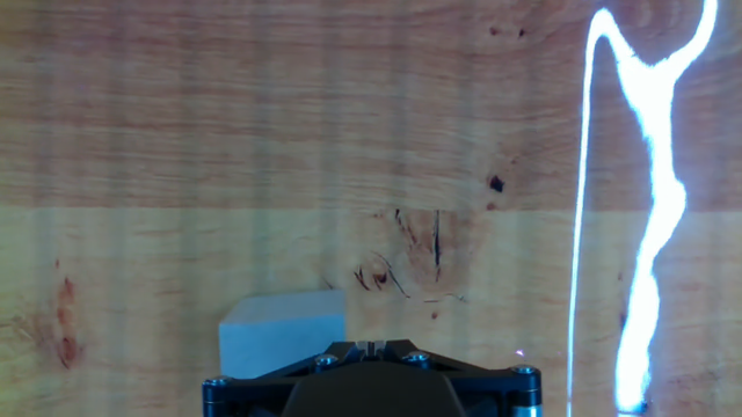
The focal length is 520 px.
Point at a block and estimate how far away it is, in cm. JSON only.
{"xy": [279, 329], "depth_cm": 25.0}
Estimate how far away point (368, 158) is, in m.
0.313
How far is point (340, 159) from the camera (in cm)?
31.2
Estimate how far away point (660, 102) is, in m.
0.325
